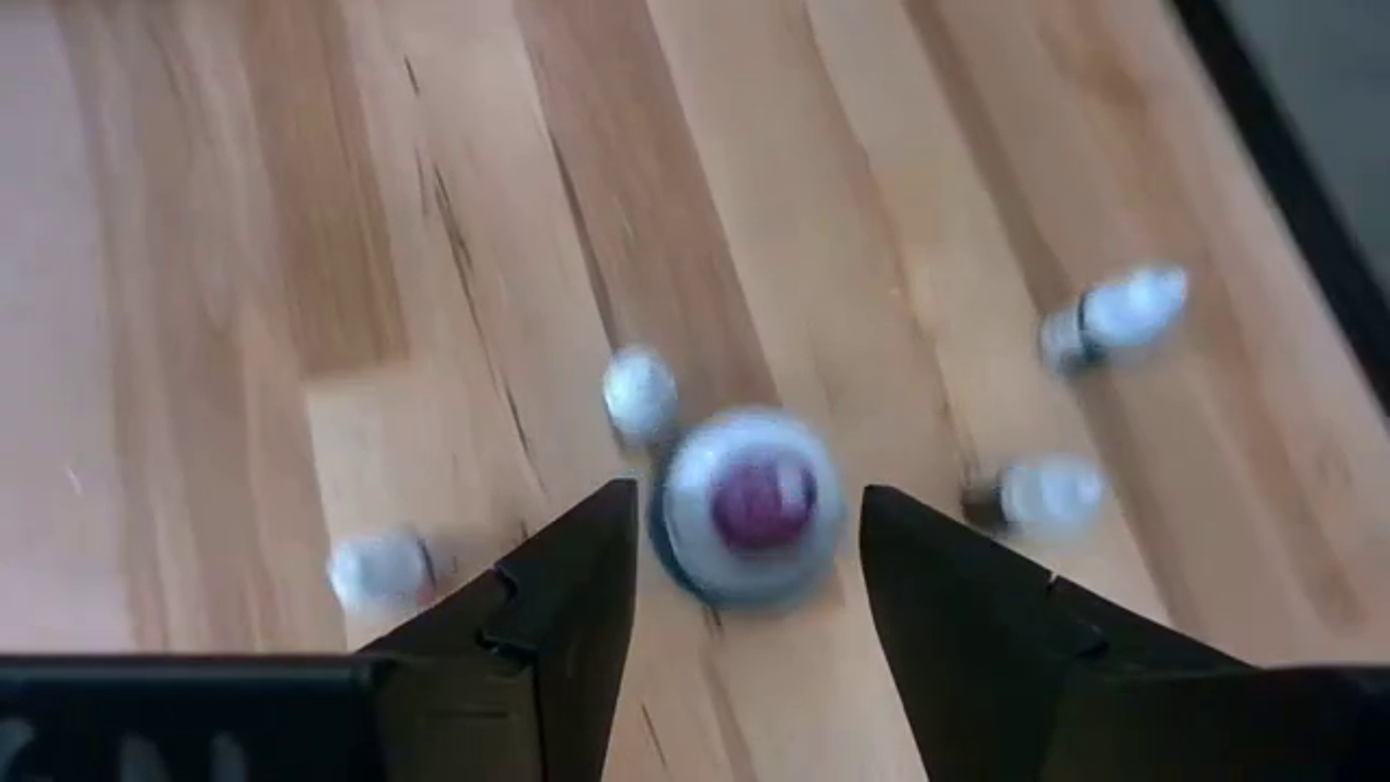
(1) Could you estimate the x, y, z coordinates of the white-capped bottle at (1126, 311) relative to the camera? I'd like them in centimetres, and the axes are x forward, y right, z down.
Solution: (18.1, 11.0, -2.2)
